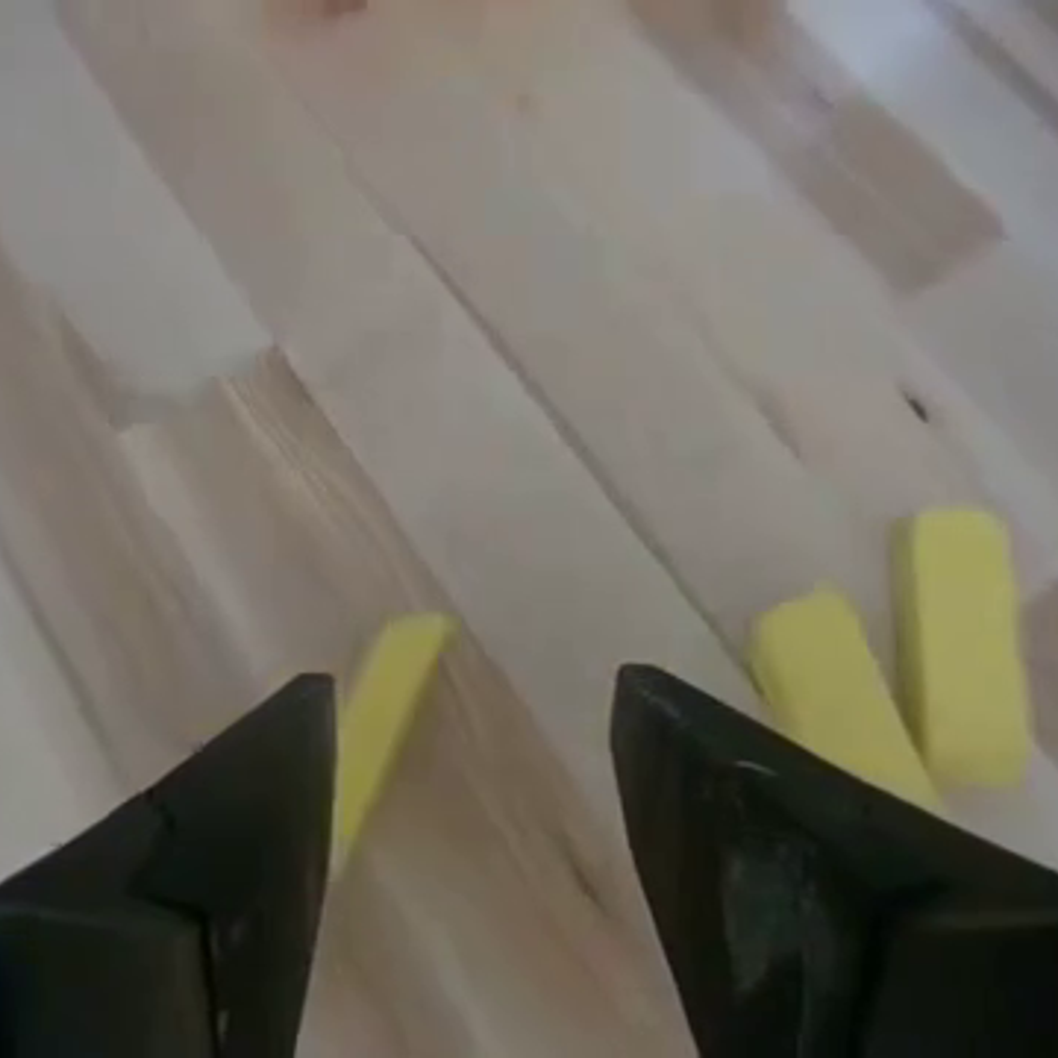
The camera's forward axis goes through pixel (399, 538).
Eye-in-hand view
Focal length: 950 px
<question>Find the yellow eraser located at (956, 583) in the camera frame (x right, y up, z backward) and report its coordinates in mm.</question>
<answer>(121, -10, -205)</answer>
